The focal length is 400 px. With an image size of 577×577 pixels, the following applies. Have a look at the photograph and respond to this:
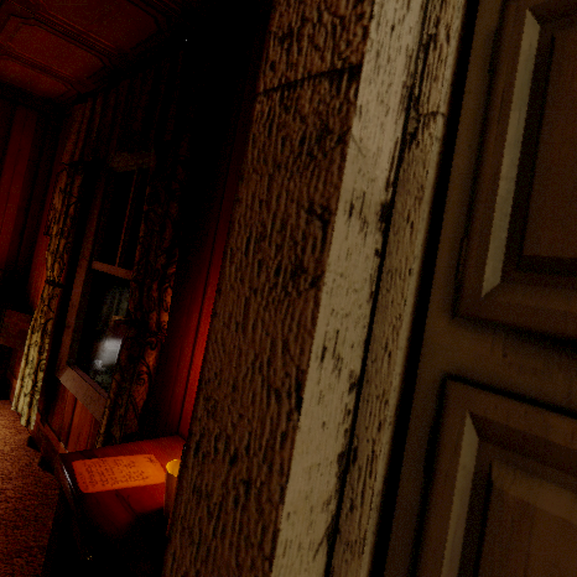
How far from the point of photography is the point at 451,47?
0.61m

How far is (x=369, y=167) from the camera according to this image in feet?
1.86

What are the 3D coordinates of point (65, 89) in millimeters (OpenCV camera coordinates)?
(-2048, -1821, 3341)

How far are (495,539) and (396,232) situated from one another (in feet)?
1.34

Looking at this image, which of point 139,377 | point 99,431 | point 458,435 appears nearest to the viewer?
point 458,435

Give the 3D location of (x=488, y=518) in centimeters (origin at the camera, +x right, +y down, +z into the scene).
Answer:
(24, 28, 53)

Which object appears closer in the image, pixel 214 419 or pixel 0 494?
pixel 214 419

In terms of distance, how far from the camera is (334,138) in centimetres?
54

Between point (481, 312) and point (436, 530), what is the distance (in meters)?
0.30

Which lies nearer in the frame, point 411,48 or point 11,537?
point 411,48

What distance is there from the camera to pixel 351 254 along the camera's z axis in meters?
0.56

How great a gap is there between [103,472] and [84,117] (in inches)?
93.9

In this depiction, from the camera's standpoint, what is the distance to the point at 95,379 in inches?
101

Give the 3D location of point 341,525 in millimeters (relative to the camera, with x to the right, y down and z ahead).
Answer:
(76, 353, 638)

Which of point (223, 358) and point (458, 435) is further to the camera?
point (223, 358)

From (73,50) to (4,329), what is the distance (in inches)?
98.2

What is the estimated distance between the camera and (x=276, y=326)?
0.58 m

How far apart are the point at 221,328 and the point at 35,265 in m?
3.87

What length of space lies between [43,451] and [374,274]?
127 inches

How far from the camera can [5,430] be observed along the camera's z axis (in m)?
3.12

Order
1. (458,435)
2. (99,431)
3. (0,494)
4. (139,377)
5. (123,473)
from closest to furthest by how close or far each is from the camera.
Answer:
(458,435)
(123,473)
(139,377)
(99,431)
(0,494)

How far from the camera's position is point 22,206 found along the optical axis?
12.3 ft

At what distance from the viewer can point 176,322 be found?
195 cm
